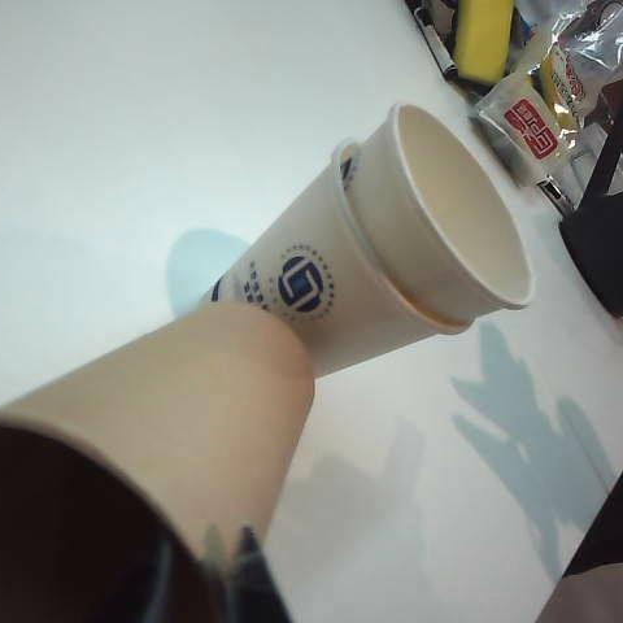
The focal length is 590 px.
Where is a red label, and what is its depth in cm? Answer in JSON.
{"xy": [523, 116], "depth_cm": 67.7}
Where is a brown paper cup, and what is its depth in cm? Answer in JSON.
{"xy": [38, 493], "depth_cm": 15.5}
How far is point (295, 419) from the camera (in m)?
0.16
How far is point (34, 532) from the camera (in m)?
0.15
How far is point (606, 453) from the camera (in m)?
0.49
